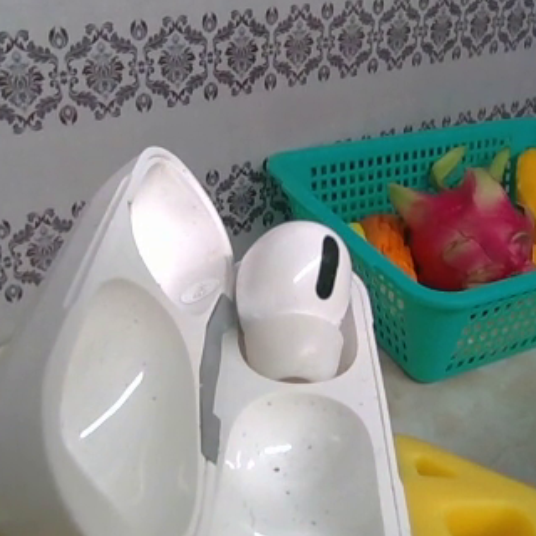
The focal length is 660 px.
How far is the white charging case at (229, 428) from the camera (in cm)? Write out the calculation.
True size ~ 4.0 cm
Edges: (27, 317), (410, 529)
Size in pixels = sqrt((410 - 27)**2 + (529 - 317)**2) = 438 px
Distance = focal length * true size / size in pixels = 660 * 4.0 / 438 = 6.0 cm
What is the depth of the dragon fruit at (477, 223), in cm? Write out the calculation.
True size ~ 9.5 cm
Edges: (408, 242), (520, 212)
Size in pixels = sqrt((520 - 408)**2 + (242 - 212)**2) = 116 px
Distance = focal length * true size / size in pixels = 660 * 9.5 / 116 = 54.1 cm
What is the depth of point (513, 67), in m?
0.76
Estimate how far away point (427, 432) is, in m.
0.45
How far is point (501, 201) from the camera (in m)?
0.54
